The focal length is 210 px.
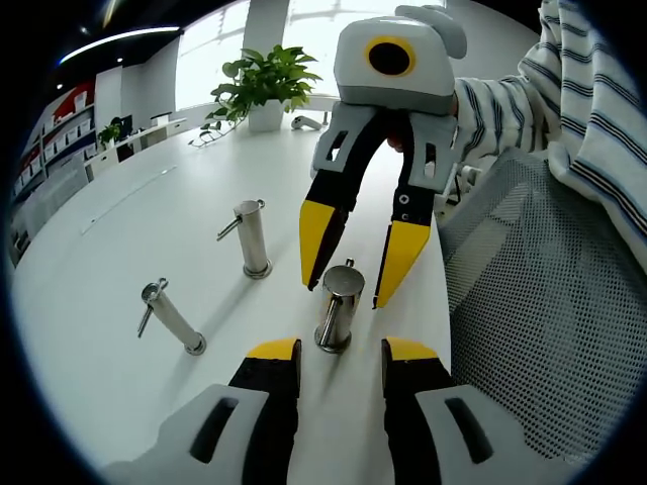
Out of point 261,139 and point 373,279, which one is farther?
point 261,139

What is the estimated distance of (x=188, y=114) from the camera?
2.33 m

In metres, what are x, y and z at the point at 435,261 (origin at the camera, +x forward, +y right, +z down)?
(0.218, 0.107, 0.016)

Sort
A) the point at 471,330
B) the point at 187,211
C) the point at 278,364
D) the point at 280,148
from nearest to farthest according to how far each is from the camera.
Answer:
the point at 278,364 → the point at 471,330 → the point at 187,211 → the point at 280,148

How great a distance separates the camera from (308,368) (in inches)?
4.80

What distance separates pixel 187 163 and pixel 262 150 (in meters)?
0.20

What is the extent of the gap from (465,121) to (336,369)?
0.24 meters

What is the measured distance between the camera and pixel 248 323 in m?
0.14

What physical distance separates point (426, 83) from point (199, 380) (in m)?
0.23

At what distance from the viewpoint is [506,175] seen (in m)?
0.19

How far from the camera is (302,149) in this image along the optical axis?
1.643 feet

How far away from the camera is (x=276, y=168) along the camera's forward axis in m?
0.38

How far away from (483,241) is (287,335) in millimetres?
232

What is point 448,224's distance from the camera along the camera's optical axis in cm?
26.4

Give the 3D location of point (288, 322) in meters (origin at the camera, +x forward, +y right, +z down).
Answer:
(0.146, -0.036, 0.056)

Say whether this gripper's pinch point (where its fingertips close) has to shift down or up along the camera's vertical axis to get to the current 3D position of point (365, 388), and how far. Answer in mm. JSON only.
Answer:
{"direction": "down", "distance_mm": 32}

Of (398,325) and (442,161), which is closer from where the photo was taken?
(442,161)

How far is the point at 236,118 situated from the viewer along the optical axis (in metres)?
0.57

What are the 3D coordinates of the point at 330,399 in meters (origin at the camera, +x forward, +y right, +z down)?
(0.107, -0.005, 0.094)

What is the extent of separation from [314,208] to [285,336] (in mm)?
90

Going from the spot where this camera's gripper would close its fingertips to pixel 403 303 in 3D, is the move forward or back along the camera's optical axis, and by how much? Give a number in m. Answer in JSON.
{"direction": "forward", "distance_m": 0.055}

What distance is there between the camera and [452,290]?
230 mm

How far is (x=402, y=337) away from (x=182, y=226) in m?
0.27

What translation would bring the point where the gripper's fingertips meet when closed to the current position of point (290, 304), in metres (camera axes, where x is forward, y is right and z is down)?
(0.044, -0.040, -0.014)

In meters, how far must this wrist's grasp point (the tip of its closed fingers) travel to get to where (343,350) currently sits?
0.02

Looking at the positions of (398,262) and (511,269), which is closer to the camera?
(398,262)

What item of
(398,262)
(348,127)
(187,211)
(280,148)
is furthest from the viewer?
(280,148)
